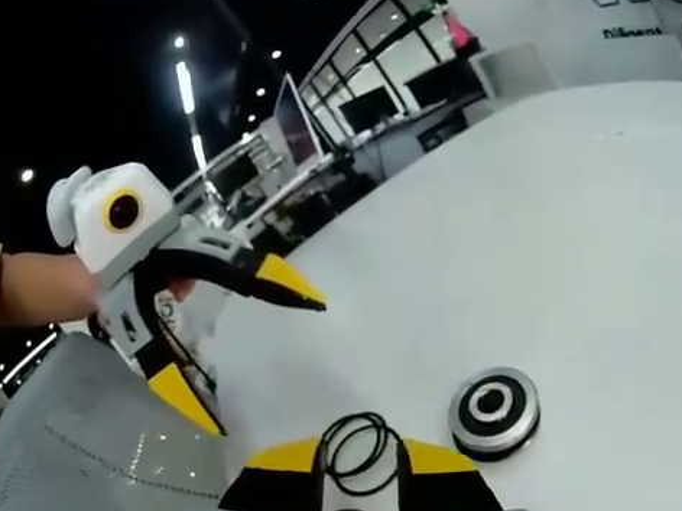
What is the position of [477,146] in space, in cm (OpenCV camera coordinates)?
(26.3, -22.1, 53.4)

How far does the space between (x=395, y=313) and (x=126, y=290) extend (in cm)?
20.3

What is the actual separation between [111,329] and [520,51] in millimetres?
1695

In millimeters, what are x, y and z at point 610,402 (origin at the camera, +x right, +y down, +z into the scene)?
(120, 62, 84)

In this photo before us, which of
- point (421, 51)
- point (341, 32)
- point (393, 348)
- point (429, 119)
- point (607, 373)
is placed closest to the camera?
point (607, 373)

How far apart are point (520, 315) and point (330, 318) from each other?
0.18 metres

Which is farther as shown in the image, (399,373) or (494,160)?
(494,160)

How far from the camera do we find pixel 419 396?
16.1 cm

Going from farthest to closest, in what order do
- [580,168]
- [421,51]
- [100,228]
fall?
[421,51], [580,168], [100,228]

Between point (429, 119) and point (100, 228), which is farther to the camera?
point (429, 119)

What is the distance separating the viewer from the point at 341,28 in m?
2.65

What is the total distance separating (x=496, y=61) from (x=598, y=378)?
1.60 meters

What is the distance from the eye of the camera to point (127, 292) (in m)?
0.16

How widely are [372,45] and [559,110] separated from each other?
2.85 m

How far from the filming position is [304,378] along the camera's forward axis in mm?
239

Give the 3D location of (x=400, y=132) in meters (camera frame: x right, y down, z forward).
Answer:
(0.342, -0.740, 1.691)

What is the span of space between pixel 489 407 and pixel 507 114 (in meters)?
0.80

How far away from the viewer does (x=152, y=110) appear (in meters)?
2.30

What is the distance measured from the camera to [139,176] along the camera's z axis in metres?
0.16

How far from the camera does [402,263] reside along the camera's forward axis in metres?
0.31

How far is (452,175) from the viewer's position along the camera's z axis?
461mm

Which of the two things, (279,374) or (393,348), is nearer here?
(393,348)

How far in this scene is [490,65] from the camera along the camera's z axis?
1.18 m
